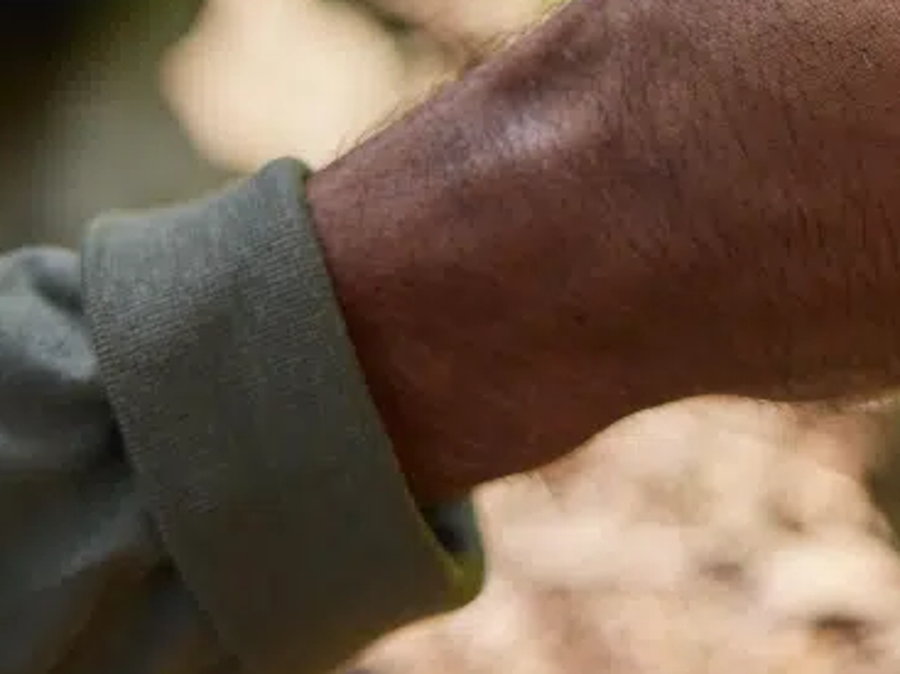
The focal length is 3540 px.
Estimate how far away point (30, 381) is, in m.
0.575
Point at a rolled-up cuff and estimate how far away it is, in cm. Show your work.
Position in the image: (266, 432)
Edges: (160, 209), (361, 650)
Apparent span = √((361 − 160)² + (650 − 209)²) = 485 px
Real span ≈ 7.8 cm
Distance from the camera = focal length × real span ÷ apparent span = 3540 × 7.8 ÷ 485 = 56.9 cm
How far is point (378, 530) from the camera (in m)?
0.574
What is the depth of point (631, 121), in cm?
55.0
